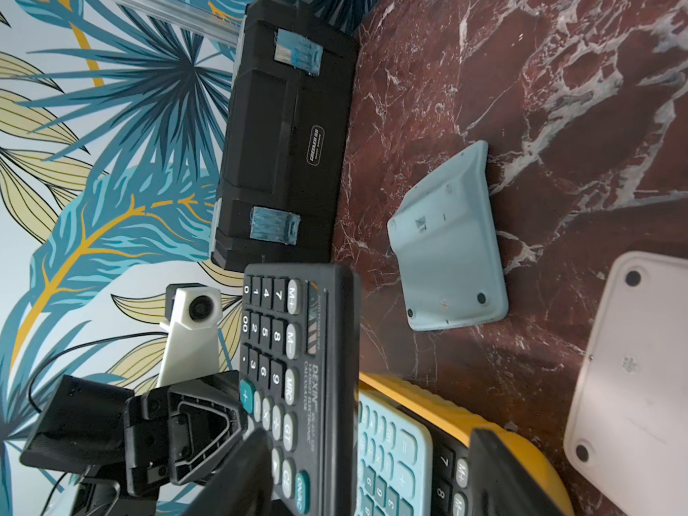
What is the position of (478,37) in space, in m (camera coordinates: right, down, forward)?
(0.129, -0.196, 0.314)

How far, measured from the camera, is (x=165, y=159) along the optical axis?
703 mm

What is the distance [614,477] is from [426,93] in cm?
35.7

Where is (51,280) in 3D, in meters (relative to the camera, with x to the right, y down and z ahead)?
(-0.514, 0.037, 0.641)

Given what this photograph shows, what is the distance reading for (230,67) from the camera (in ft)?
2.443

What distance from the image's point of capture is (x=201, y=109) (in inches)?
28.54

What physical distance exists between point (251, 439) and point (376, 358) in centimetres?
34.4

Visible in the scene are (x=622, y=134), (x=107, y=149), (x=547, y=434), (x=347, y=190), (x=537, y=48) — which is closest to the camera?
(x=622, y=134)

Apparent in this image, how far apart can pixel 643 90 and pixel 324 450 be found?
0.247 metres

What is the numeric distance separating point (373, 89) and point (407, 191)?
0.203 m

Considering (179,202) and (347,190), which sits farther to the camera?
(179,202)

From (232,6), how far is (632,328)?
783 mm

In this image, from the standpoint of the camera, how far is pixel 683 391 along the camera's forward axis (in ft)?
0.459

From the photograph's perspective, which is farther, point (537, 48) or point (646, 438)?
point (537, 48)

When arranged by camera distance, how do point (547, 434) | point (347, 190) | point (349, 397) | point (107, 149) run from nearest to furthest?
point (349, 397) → point (547, 434) → point (347, 190) → point (107, 149)

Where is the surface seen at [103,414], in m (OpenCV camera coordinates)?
(-0.204, 0.125, 0.308)

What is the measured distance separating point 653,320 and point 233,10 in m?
0.797

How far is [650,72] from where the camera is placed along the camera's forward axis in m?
0.181

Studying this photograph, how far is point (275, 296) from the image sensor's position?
0.652 feet

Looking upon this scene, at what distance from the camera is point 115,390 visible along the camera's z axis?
32.4cm

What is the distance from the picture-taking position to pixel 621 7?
0.199 metres

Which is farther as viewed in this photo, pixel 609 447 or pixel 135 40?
pixel 135 40

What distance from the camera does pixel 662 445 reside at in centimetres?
14.5
